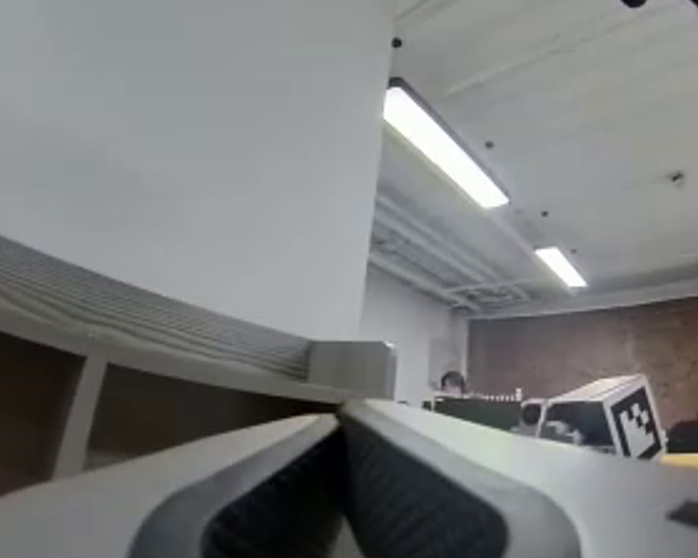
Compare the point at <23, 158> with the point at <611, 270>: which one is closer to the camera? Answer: The point at <23, 158>.
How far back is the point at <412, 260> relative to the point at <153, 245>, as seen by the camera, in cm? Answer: 383 centimetres.
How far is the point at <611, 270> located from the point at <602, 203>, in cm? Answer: 170 centimetres.
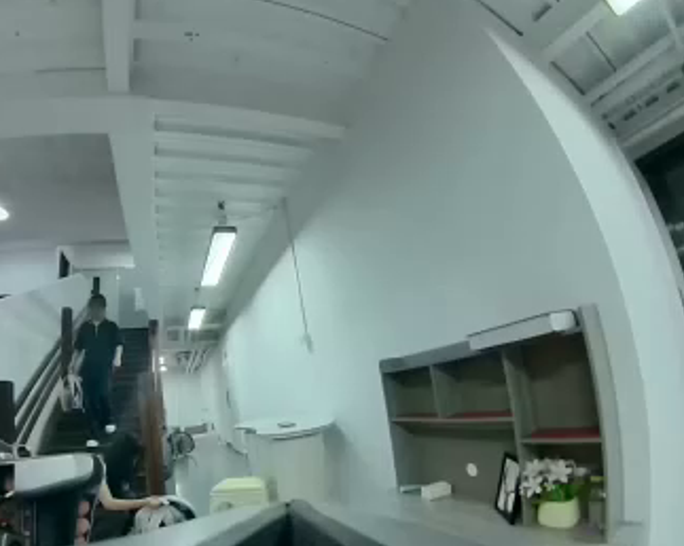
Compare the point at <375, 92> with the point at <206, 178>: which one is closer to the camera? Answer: The point at <375, 92>.
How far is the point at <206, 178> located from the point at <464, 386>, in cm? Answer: 210 centimetres.
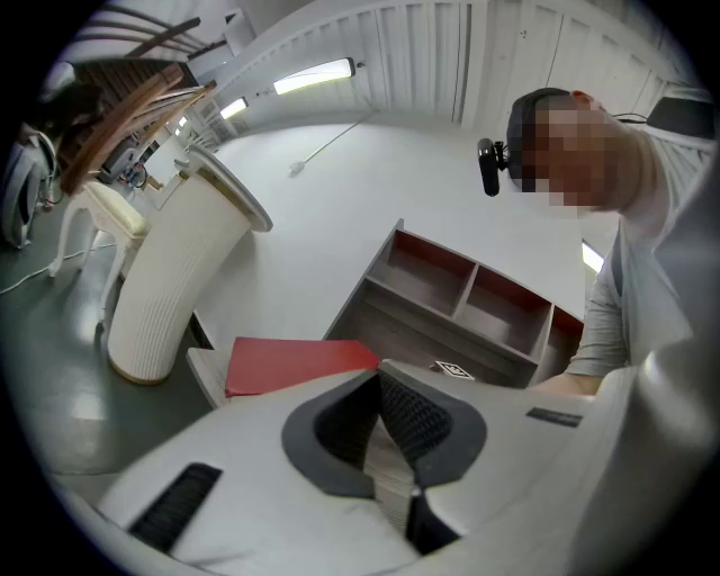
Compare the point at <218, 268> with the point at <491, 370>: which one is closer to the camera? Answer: The point at <491, 370>.
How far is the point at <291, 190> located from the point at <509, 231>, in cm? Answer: 122 centimetres.
